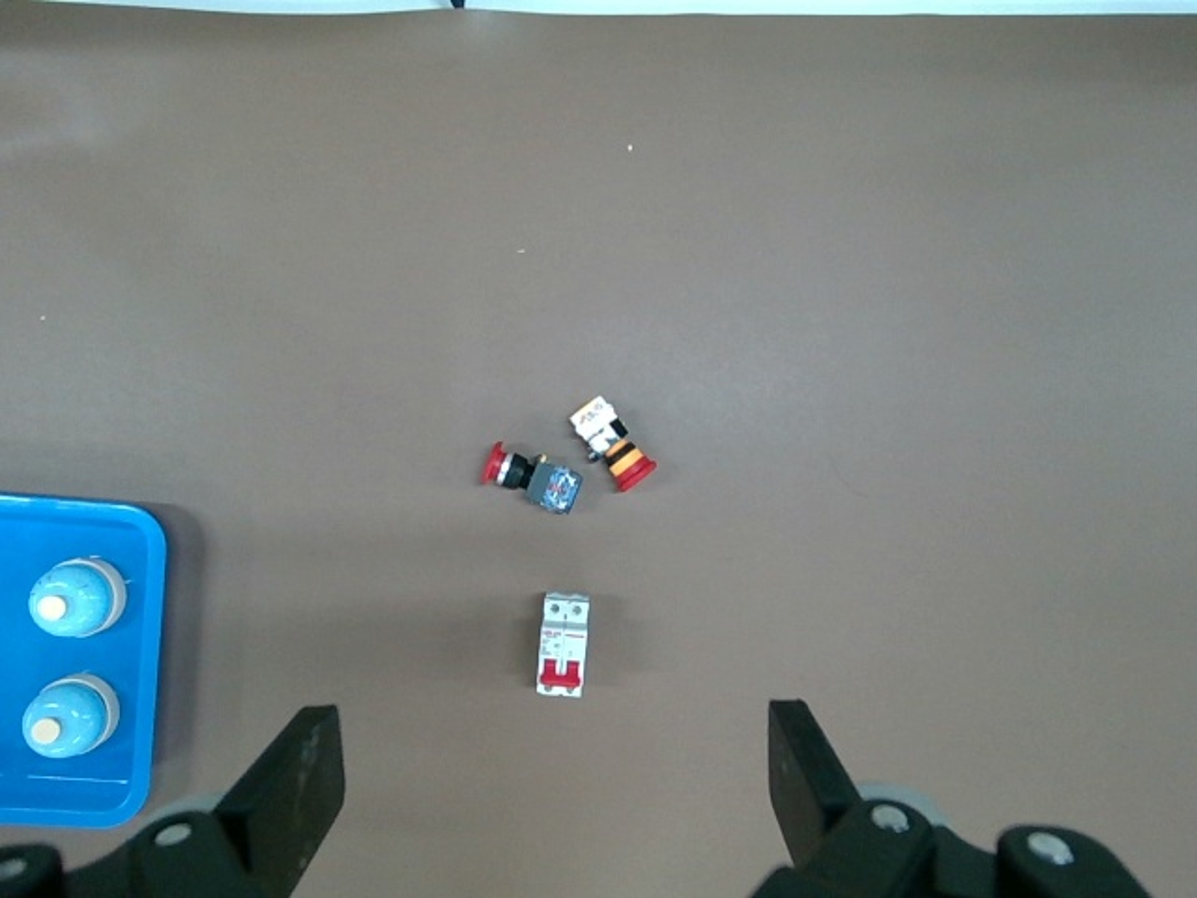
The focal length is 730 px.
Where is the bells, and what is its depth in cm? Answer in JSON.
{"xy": [75, 599], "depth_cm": 57.0}
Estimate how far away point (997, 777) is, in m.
0.63
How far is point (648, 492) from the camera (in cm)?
62.0
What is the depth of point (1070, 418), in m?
0.63
